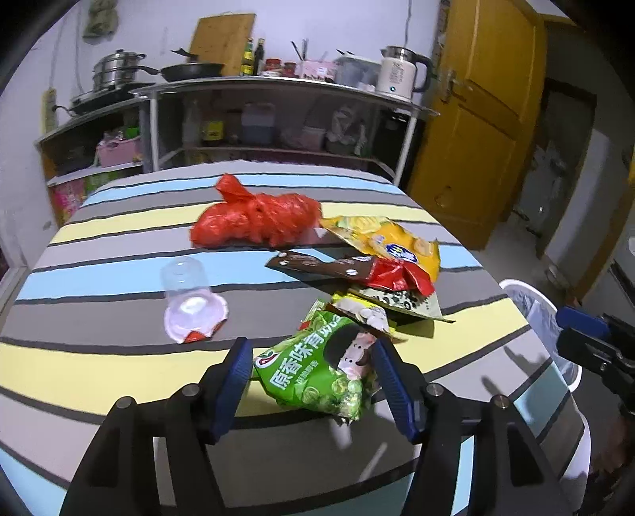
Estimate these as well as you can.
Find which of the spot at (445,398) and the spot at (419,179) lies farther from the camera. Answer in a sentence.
When the spot at (445,398) and the spot at (419,179) are compared by camera distance, the farther is the spot at (419,179).
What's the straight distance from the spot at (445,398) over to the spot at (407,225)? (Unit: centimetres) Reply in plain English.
Straight-line distance, the spot at (445,398) to the spot at (407,225): 28.2 cm.
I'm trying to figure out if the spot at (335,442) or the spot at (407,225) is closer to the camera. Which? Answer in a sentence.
Looking at the spot at (335,442) and the spot at (407,225), the camera sits closer to the spot at (335,442).
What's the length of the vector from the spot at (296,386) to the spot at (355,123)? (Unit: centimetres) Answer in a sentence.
The estimated distance from the spot at (355,123) to the spot at (296,386) is 121.4 cm.
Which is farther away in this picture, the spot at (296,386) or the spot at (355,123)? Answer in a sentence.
Between the spot at (296,386) and the spot at (355,123), the one lying at greater depth is the spot at (355,123).
